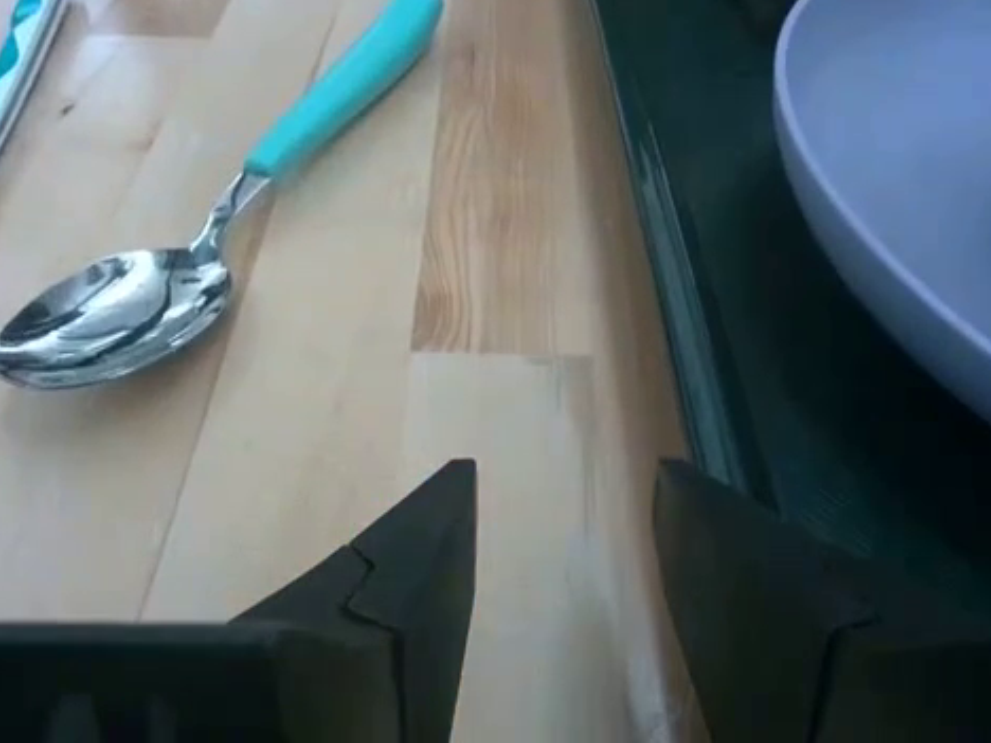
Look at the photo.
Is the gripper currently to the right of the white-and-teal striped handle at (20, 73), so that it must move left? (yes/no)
yes
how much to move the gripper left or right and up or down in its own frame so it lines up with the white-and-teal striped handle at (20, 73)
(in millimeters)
left 168 mm; up 68 mm
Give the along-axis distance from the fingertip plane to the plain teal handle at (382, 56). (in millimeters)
154 mm
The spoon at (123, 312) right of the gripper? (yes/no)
no
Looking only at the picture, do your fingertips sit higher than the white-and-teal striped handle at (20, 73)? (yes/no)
no
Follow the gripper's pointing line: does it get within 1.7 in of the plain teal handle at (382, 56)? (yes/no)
no
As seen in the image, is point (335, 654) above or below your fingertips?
below
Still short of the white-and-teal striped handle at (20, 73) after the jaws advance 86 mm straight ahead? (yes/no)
yes
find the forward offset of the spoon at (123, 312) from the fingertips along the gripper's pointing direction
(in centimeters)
4.8 cm
